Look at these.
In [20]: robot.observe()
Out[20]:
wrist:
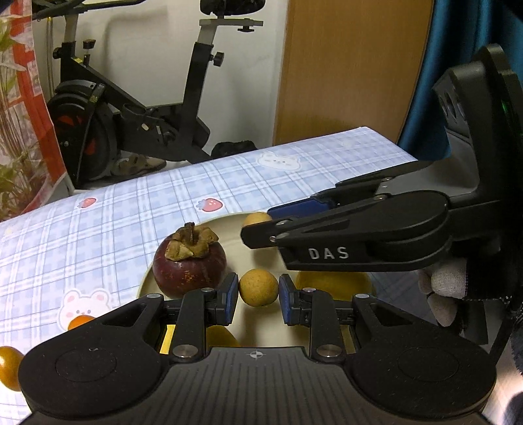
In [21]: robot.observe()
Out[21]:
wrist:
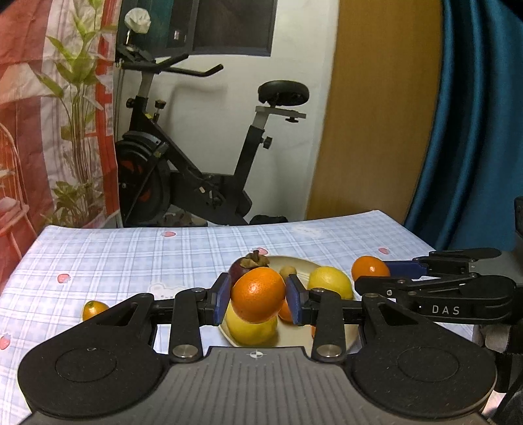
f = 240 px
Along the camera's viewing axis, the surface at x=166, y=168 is 107.4 cm out.
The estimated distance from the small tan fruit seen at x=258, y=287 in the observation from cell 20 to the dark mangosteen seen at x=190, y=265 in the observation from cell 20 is 5.1 cm.
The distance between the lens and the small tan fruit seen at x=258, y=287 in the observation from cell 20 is 13.4 cm.
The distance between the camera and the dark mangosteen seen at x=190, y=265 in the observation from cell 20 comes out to 15.6 cm.
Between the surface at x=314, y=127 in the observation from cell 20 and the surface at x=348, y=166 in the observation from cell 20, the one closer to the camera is the surface at x=348, y=166 in the observation from cell 20.
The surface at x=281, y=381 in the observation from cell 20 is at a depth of 5.0 cm.
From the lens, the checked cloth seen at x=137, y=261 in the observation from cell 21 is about 36.4 cm away.
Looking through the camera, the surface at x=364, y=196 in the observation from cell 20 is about 16.3 cm away.
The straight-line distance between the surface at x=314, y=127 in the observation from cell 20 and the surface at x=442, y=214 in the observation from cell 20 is 48.6 cm.
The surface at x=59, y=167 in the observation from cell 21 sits 65.7 cm from the camera.
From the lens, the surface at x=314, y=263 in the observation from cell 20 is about 12.4 cm away.
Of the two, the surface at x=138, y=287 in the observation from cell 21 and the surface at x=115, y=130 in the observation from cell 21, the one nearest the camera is the surface at x=138, y=287 in the observation from cell 21.
